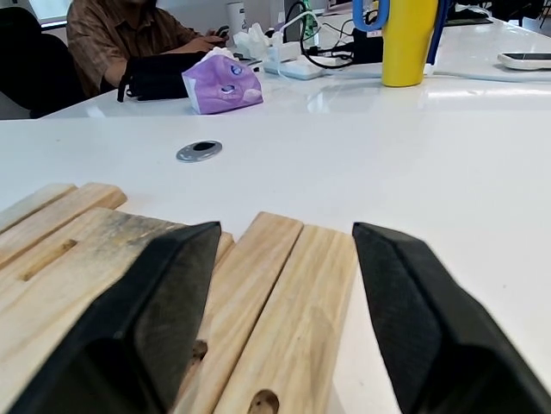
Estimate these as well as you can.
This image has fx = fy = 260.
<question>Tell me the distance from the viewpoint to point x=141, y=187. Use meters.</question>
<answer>0.276</answer>
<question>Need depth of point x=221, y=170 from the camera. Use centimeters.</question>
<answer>28.5</answer>
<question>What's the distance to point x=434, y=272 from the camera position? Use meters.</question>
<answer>0.062</answer>
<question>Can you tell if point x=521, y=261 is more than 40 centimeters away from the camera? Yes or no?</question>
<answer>no</answer>
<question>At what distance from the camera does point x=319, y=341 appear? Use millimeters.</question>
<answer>111</answer>
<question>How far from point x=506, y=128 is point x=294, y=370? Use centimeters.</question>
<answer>33.2</answer>
